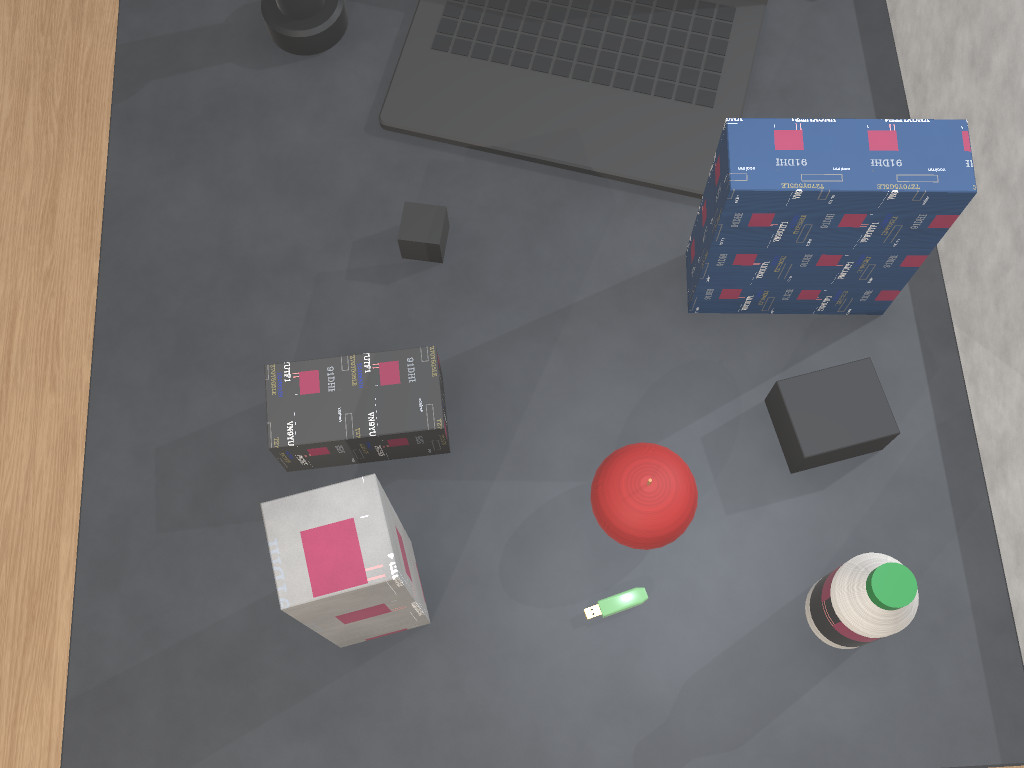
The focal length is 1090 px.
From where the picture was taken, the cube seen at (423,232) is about 0.914 m away.
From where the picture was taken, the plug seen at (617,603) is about 0.834 m away.
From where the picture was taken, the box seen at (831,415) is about 0.842 m away.
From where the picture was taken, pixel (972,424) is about 0.888 m away.
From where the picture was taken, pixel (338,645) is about 0.823 m away.
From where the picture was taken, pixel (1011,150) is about 1.557 m away.
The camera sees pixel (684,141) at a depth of 0.966 m.
